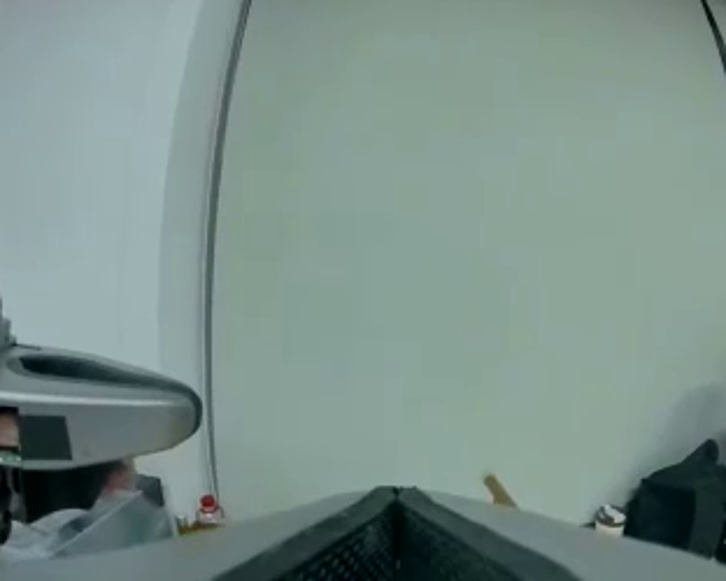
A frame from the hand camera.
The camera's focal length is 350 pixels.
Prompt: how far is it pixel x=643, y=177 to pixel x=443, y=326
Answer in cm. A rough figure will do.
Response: Somewhere around 77 cm.

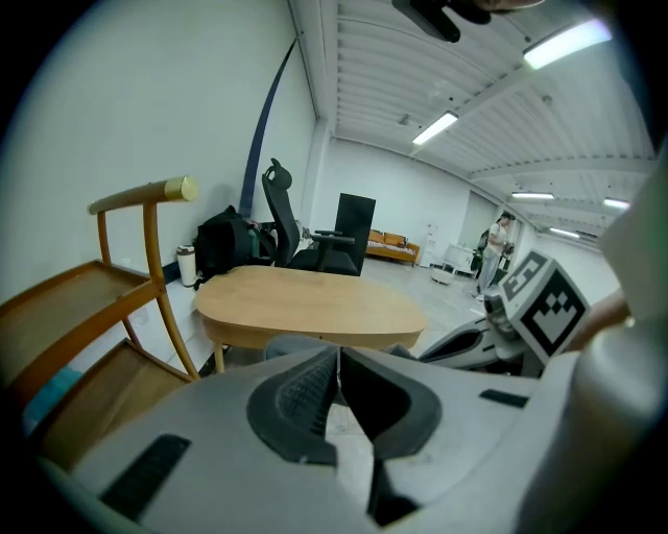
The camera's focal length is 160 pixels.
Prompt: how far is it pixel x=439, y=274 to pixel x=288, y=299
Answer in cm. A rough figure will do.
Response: Somewhere around 322 cm.

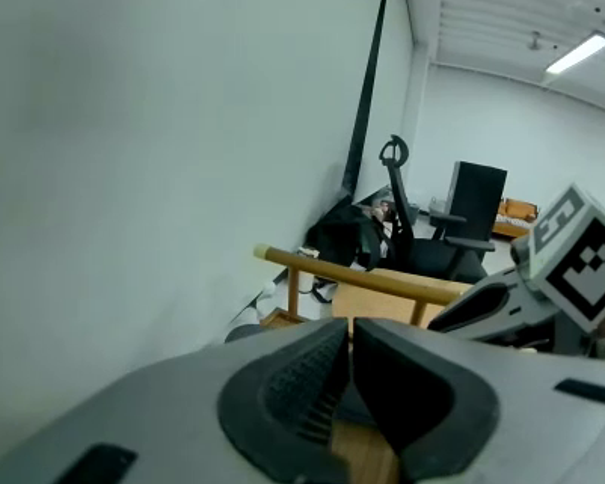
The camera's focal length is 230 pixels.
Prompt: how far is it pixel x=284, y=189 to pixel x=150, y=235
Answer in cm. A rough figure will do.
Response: Somewhere around 46 cm.

